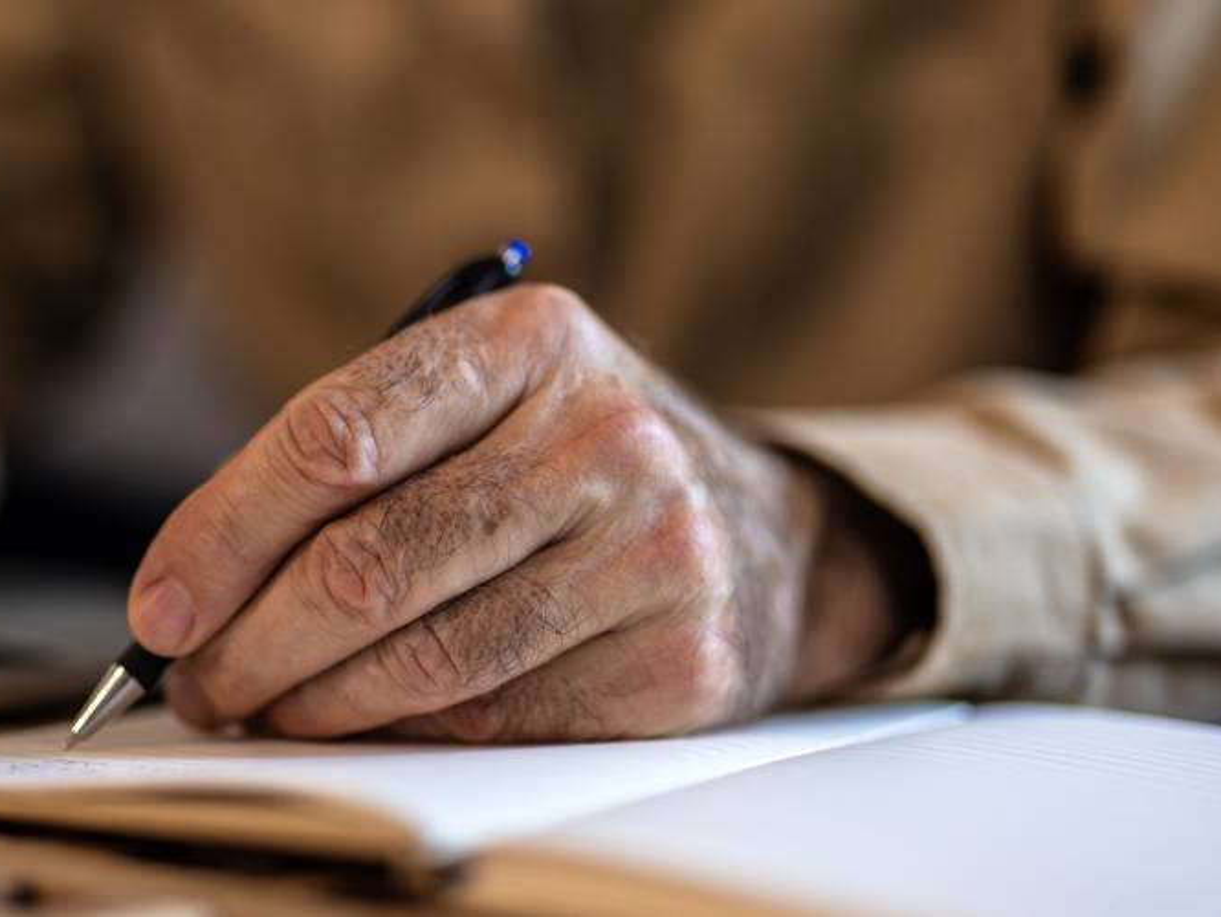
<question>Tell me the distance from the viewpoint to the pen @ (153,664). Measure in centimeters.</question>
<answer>42.3 cm</answer>
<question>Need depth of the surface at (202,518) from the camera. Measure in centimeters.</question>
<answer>40.7 cm</answer>
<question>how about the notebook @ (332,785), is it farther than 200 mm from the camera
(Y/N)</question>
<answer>Y</answer>
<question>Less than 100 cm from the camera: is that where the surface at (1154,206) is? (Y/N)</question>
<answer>Y</answer>
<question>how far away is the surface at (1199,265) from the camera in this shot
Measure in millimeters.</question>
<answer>608 mm</answer>
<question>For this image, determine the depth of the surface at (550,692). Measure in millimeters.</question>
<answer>417 mm</answer>
